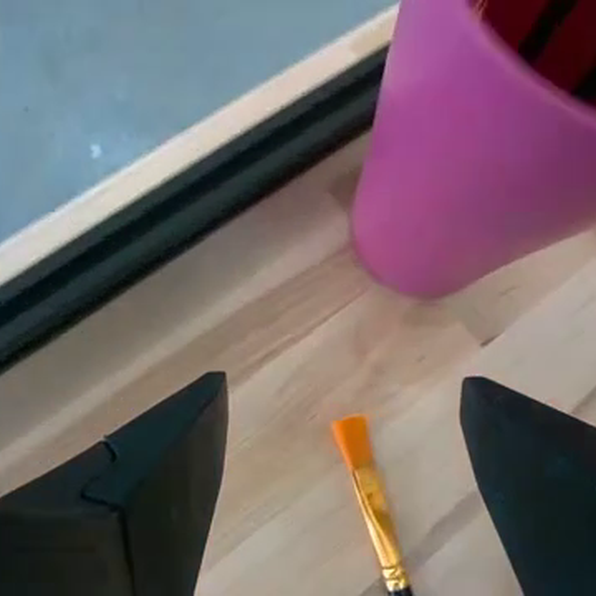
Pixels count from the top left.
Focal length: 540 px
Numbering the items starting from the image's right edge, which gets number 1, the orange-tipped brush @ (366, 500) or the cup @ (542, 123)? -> The cup
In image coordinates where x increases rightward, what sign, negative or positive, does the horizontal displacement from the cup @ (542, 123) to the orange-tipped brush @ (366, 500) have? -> Negative
